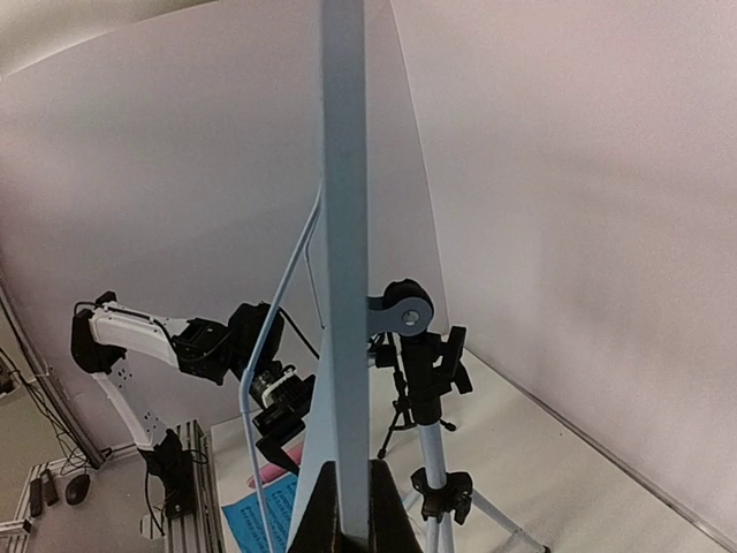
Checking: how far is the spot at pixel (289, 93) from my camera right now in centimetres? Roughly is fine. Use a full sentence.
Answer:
The spot at pixel (289, 93) is at a depth of 79 centimeters.
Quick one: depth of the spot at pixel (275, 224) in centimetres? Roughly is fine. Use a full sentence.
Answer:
From the look of it, the spot at pixel (275, 224) is 86 centimeters from the camera.
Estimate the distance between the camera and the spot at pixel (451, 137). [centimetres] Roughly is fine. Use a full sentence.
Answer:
The picture puts the spot at pixel (451, 137) at a depth of 80 centimeters.
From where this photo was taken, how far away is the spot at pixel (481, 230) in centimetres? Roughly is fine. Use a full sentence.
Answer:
The spot at pixel (481, 230) lies at roughly 82 centimeters from the camera.
